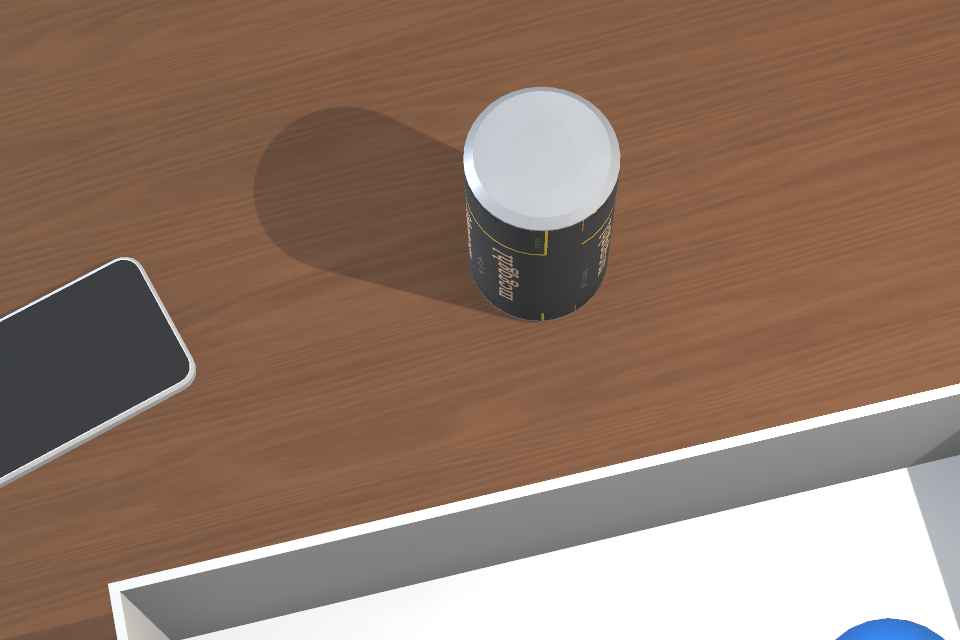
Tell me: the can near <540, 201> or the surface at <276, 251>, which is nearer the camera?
can near <540, 201>
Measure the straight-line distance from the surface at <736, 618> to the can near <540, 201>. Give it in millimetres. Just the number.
212
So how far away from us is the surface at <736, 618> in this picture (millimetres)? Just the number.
826
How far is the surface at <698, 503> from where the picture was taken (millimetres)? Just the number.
814
